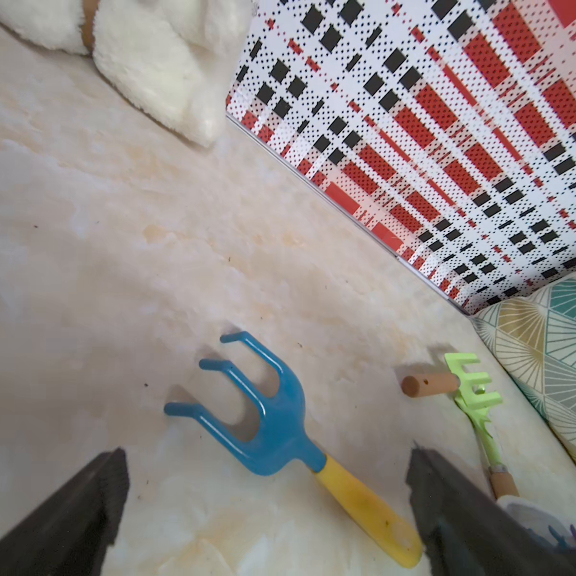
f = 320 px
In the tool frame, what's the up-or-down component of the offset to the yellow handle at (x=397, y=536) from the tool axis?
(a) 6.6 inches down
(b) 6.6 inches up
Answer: a
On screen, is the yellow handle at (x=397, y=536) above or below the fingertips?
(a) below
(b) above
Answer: a
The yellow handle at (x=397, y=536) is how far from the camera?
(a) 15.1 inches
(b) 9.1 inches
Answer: b
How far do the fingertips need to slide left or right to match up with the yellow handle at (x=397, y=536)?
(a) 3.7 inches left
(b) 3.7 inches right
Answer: b
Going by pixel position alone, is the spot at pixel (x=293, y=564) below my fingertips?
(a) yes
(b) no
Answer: a
